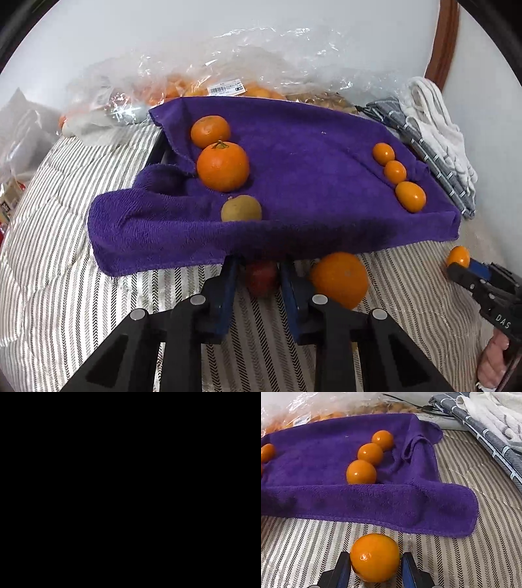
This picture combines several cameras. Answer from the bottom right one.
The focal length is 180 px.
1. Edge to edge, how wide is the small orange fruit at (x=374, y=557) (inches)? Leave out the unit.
1.3
